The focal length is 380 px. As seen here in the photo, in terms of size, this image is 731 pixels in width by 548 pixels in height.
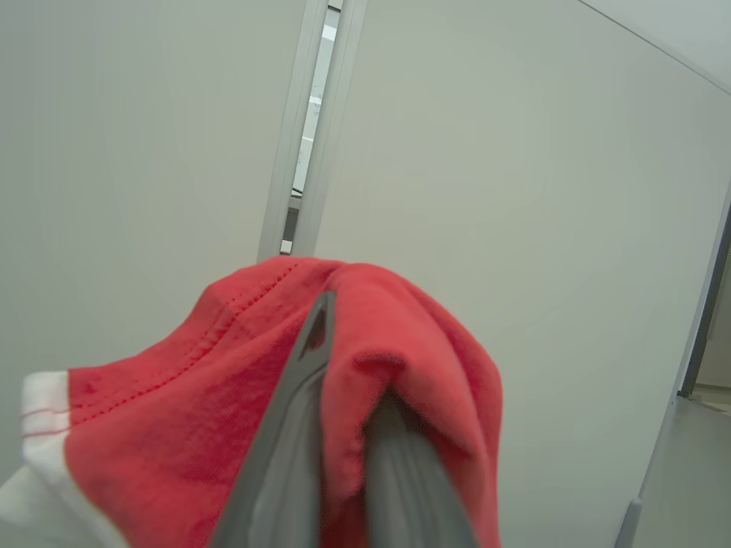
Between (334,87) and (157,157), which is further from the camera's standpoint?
(334,87)

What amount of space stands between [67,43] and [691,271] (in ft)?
4.17

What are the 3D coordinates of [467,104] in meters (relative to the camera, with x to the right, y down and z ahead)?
(0.174, -0.291, 0.660)

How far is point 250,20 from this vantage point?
51.9cm

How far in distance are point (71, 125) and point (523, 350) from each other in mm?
842

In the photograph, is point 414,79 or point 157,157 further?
point 414,79

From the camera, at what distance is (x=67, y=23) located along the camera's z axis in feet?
1.43

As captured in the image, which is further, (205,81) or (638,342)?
(638,342)

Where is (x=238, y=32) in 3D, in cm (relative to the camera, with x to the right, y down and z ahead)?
(-18.1, -34.7, 51.5)

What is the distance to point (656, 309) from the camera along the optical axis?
2.898 ft

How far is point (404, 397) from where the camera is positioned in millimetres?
68

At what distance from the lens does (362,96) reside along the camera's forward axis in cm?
59.4

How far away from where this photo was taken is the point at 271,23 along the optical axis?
530mm

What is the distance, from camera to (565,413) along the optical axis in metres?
0.82

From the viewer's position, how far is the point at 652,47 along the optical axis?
0.79 metres

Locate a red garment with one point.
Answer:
(186, 426)

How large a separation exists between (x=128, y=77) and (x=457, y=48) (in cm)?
51.7

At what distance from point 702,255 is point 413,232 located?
75.3 centimetres
